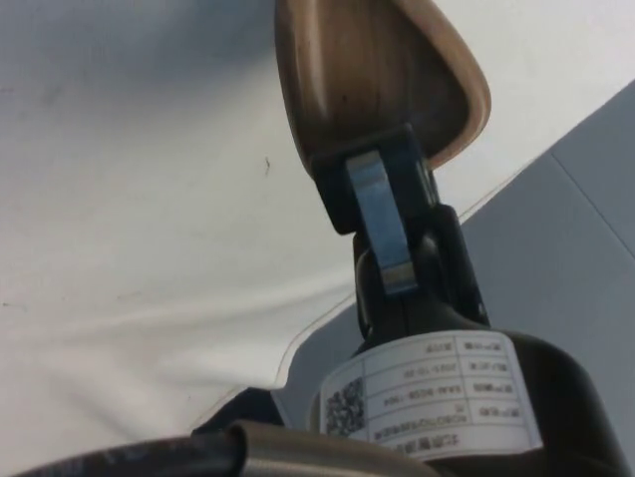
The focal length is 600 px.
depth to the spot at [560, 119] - 48 centimetres
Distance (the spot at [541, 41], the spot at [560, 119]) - 12 centimetres
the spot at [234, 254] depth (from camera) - 41 centimetres
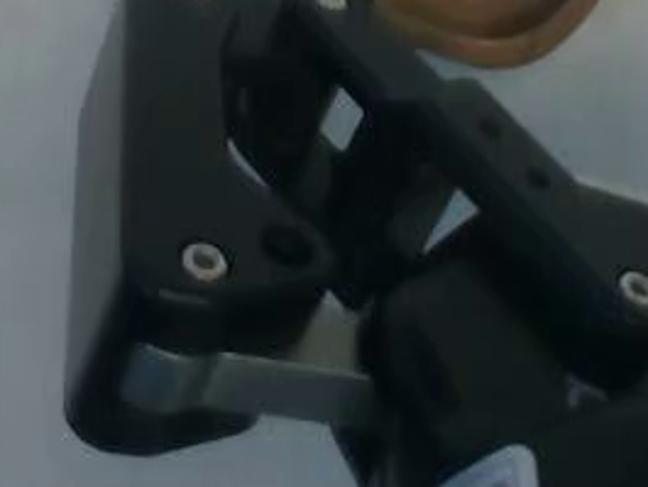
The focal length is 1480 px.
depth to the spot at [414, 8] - 29 centimetres
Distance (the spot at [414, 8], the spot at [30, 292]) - 12 centimetres
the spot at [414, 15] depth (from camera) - 29 centimetres
